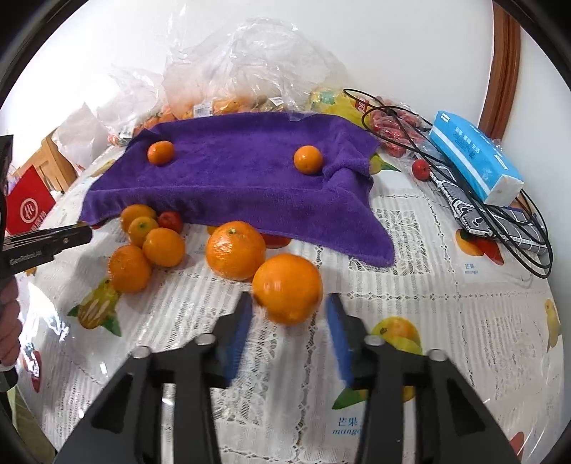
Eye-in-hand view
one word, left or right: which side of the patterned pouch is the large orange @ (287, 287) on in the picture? left
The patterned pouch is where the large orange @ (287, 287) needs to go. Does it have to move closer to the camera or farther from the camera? farther
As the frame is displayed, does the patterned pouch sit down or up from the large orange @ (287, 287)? up
